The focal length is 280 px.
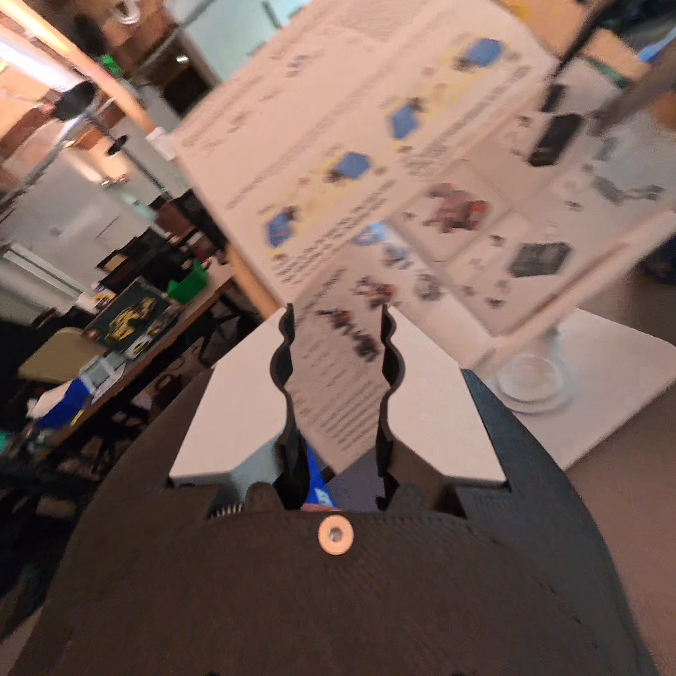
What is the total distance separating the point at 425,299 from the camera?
0.192 m

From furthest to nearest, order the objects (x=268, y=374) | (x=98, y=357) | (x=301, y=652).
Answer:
(x=98, y=357)
(x=268, y=374)
(x=301, y=652)

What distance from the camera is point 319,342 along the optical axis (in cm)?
22.2

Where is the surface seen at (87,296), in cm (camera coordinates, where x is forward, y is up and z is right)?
(326.4, 47.6, -288.3)

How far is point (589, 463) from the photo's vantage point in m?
0.269

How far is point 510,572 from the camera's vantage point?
45 millimetres

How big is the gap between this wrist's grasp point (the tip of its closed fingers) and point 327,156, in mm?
163

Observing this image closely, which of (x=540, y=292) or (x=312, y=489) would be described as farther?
(x=312, y=489)

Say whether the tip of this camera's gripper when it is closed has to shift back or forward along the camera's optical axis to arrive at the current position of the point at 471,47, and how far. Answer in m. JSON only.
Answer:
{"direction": "forward", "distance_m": 0.074}

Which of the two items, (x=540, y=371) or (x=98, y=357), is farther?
(x=98, y=357)

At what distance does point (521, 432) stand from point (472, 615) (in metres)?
0.044

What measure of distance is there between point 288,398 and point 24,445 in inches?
93.78

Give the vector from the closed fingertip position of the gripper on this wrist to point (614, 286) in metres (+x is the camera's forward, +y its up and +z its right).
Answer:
(0.201, 0.049, 0.343)

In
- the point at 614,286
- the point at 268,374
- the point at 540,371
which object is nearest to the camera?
the point at 268,374

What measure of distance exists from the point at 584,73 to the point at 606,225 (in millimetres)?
120

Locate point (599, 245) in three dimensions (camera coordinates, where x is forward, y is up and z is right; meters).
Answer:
(0.198, 0.064, 0.182)

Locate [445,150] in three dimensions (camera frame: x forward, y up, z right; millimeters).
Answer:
(221, 146, 84)

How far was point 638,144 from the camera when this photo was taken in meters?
0.202

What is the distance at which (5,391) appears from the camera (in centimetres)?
163.5

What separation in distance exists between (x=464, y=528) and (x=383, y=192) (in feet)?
0.757

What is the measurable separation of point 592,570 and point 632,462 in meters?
0.310

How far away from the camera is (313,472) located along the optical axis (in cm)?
39.3

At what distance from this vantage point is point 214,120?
30.4 centimetres

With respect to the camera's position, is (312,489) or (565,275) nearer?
(565,275)

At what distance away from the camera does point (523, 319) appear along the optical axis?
19.9 cm

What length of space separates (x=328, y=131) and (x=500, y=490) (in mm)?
281

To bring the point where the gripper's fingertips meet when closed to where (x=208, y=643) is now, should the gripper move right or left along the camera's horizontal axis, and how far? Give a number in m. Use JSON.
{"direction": "left", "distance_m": 0.018}
